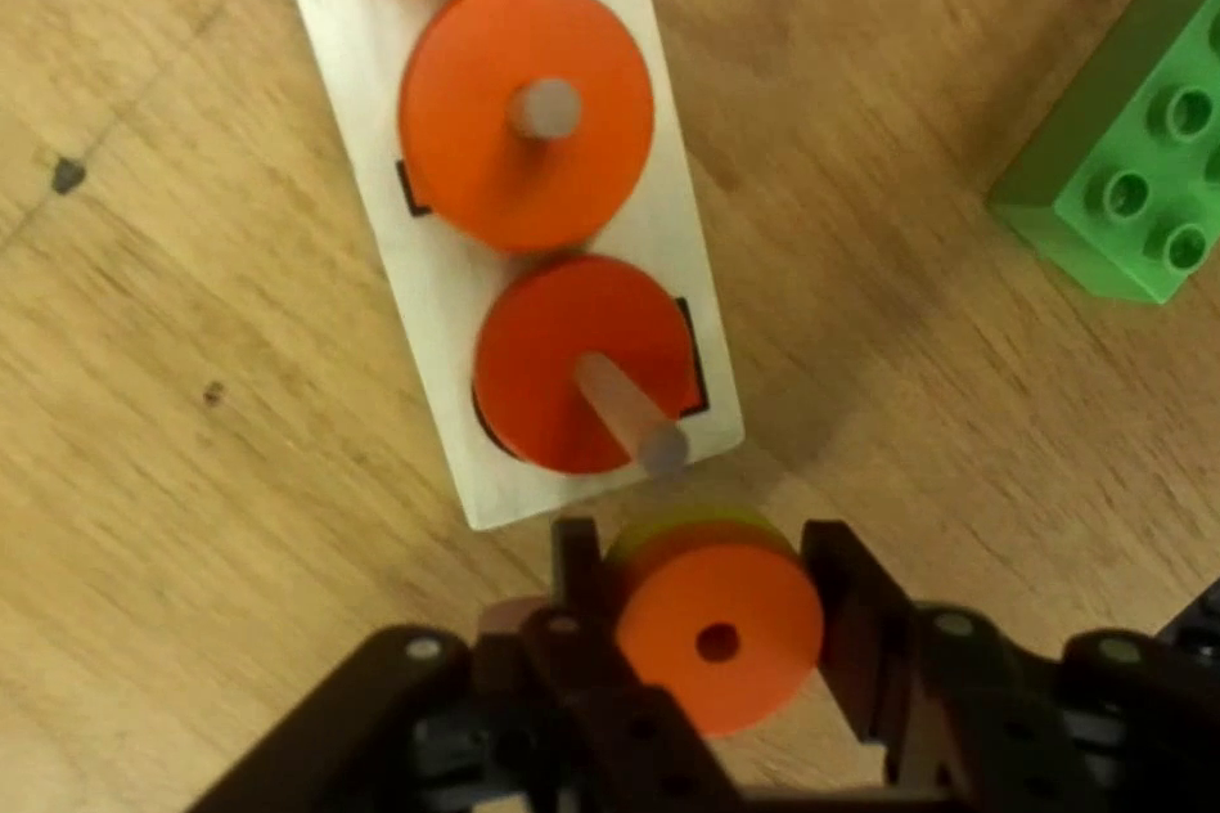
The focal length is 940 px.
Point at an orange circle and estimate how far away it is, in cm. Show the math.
Pixel: (735, 685)
Opposite edges: (660, 521), (774, 712)
Size in the image = √((774 − 660)² + (712 − 521)²) = 222 px
True size ≈ 3.8 cm
Distance from the camera = focal length × true size / size in the image = 940 × 3.8 / 222 = 16.1 cm
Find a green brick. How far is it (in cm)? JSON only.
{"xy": [1147, 170], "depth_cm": 16.3}
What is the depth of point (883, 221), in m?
0.178
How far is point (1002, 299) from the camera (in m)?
0.186
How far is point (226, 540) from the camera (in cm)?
17.5
